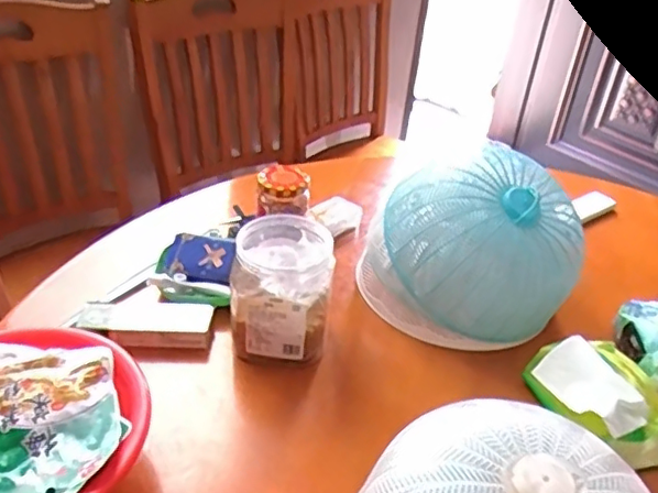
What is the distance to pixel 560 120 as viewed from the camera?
2680 millimetres

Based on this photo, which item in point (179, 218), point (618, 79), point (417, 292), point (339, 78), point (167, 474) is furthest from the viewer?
point (618, 79)

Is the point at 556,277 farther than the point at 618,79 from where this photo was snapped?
No

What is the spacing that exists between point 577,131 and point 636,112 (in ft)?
0.817

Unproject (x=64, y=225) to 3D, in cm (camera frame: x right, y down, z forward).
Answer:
(-58.5, -4.7, 144.1)

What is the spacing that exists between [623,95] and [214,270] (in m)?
2.185

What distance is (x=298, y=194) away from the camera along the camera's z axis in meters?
0.821

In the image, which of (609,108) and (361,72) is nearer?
(361,72)

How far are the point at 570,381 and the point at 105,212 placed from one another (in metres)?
1.120

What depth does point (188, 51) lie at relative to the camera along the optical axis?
148.1cm

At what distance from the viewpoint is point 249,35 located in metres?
1.568

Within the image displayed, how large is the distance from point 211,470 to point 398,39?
5.284ft

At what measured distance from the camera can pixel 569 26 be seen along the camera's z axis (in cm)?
255.4

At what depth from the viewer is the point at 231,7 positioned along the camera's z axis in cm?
153.0

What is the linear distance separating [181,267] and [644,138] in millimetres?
2225

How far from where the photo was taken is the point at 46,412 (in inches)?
21.41

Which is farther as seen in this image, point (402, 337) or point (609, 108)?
point (609, 108)

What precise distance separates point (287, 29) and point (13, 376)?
124.3 cm

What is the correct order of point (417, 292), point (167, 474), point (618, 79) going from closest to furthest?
point (167, 474) < point (417, 292) < point (618, 79)

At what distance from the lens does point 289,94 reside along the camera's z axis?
1.699 m

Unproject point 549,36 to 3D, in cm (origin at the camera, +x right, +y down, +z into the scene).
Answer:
(91.9, -87.3, 271.2)

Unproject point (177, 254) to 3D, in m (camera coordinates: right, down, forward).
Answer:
(-0.191, 0.010, 0.824)

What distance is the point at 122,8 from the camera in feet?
4.393
